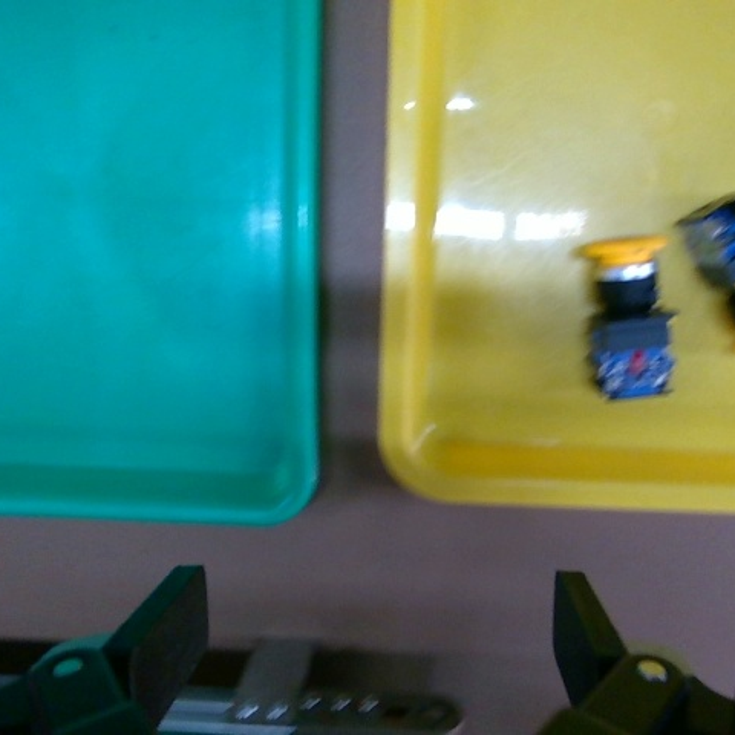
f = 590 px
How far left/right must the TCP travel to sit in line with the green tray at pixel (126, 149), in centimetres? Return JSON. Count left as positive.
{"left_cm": 13.9}
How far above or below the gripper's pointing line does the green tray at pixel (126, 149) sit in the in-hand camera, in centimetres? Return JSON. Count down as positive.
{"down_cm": -15.5}
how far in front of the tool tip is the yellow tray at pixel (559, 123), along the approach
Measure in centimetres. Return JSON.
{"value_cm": 15.0}
